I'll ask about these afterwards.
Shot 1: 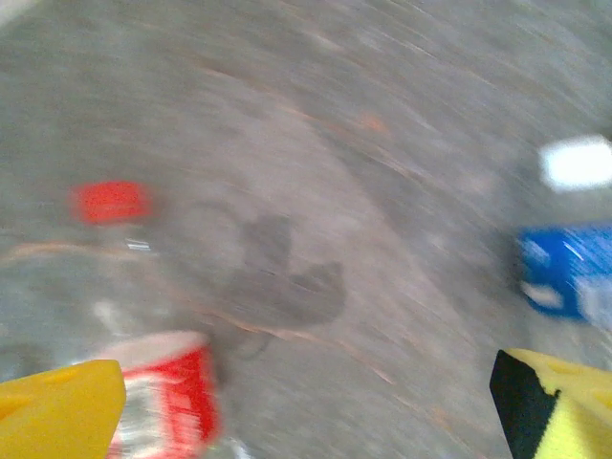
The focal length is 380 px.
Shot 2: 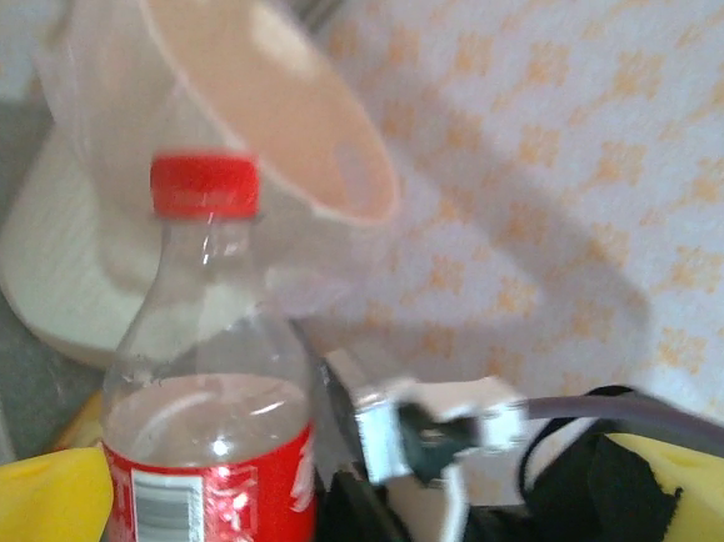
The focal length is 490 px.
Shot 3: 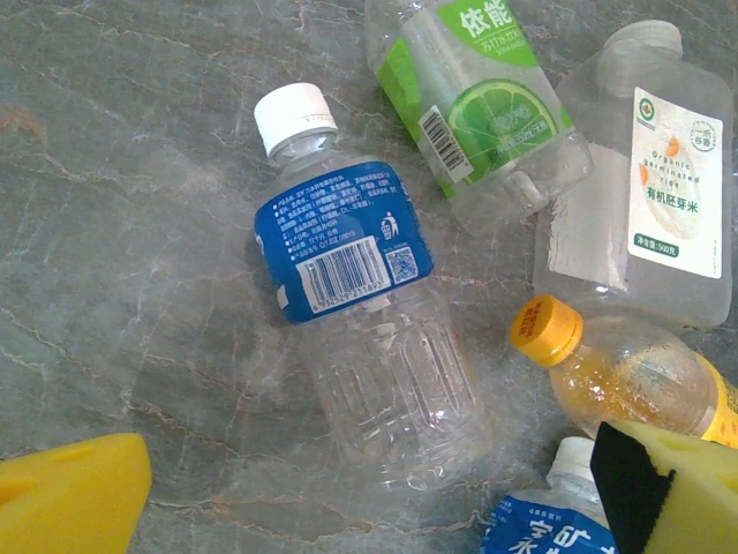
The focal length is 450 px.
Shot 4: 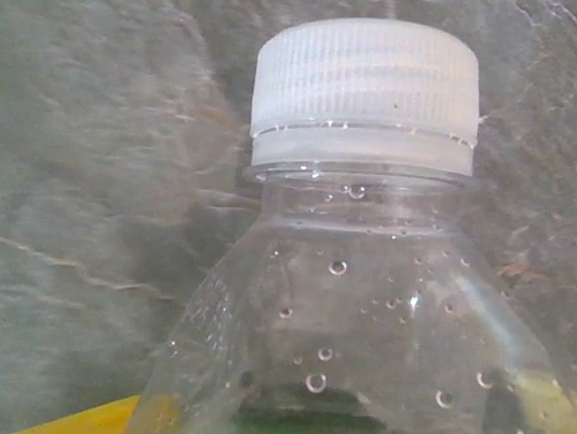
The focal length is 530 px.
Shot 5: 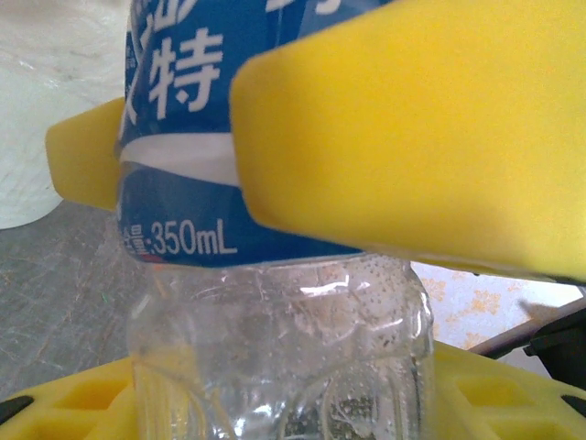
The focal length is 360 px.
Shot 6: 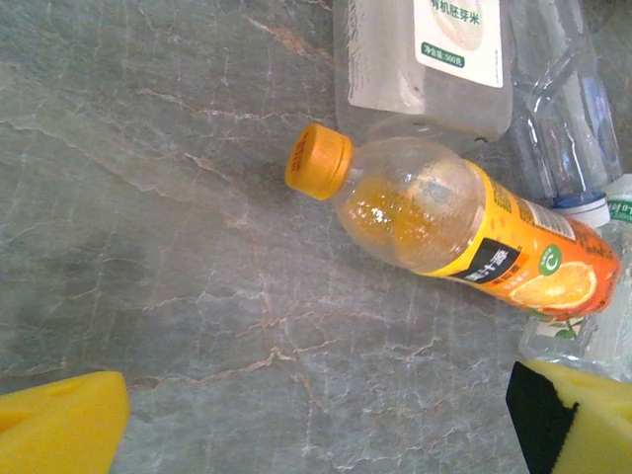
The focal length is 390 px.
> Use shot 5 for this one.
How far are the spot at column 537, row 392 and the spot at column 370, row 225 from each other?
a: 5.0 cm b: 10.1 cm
a
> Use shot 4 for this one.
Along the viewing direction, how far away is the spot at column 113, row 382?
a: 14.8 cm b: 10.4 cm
b
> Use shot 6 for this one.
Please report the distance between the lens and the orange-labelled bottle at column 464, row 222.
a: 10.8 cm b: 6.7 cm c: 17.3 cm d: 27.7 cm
c
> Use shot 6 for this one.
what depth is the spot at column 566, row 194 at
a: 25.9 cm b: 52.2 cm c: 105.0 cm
a
